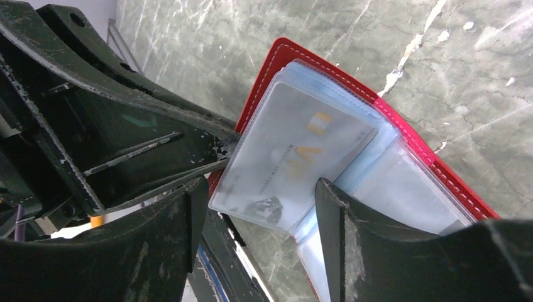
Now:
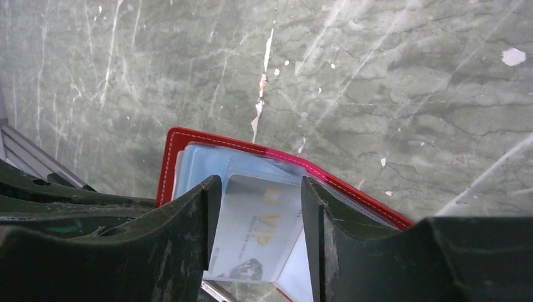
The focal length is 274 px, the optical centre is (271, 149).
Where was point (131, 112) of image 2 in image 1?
[225, 42]
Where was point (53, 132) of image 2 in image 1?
[147, 43]
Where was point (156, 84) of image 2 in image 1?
[264, 16]
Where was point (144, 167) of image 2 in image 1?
[220, 106]
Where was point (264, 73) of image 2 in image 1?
[420, 34]
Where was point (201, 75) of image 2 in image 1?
[325, 16]
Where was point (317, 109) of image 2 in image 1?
[490, 109]
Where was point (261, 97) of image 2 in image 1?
[400, 67]
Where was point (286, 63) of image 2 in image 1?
[468, 26]
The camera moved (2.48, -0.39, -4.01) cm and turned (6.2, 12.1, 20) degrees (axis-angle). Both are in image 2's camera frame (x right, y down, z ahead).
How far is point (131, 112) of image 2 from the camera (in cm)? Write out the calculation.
In image 1: (225, 42)
Lens distortion: small
Without the rotation = (225, 42) rotated by (-6.2, -12.1, -20) degrees = (135, 101)
Shift in y = 101 - 112 = -11 px
Pixels from centre = 101 - 149 = -48 px
Depth = (focal length * move down - pixels from centre * move ahead) / shift = (274 * (-0.39) - (-48) * (-4.01)) / (-11) = (-106.86 - 192.48) / (-11) = -299.34 / (-11) = 27.2 cm
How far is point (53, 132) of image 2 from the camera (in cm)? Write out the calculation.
In image 1: (147, 43)
Lens distortion: small
Without the rotation = (147, 43) rotated by (-6.2, -12.1, -20) degrees = (46, 127)
Shift in x = 46 - 53 = -7 px, too small to triangulate
Depth by eye ~ 37.5 cm
